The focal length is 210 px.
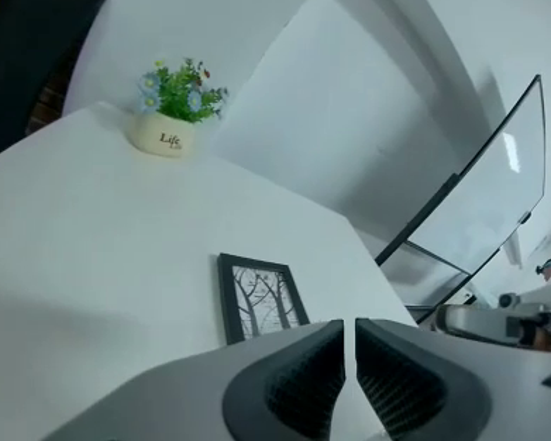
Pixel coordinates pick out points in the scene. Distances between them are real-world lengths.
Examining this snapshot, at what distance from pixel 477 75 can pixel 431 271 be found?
157.1cm

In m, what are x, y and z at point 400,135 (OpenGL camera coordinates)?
(0.501, 0.362, -0.739)

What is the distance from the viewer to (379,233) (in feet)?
3.493

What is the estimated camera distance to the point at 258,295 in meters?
0.278

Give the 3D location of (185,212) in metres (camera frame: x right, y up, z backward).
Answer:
(-0.140, 0.013, -0.339)

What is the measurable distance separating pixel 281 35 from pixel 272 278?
2.156 feet

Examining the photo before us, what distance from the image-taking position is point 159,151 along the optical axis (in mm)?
396

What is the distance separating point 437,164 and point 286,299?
40.42 inches

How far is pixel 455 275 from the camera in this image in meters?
1.639

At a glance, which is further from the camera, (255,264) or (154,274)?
(255,264)

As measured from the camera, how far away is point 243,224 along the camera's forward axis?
1.301 feet

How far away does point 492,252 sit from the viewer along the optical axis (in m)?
1.002

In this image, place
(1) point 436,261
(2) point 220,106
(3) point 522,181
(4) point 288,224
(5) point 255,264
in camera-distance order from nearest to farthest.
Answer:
(5) point 255,264 < (2) point 220,106 < (4) point 288,224 < (3) point 522,181 < (1) point 436,261

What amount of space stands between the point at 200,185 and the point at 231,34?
1.079ft

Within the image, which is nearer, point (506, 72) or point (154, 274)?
point (154, 274)

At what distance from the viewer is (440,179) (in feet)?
2.920

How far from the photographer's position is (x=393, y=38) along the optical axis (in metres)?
0.514

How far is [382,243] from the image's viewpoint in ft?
3.678

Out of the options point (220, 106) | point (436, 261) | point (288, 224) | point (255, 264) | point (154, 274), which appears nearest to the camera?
point (154, 274)

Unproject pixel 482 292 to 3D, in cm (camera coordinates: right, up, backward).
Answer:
(186.6, -71.8, -131.1)

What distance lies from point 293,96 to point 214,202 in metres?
0.462

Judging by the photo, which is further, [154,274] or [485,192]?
[485,192]

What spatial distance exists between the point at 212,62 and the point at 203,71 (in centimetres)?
8.5
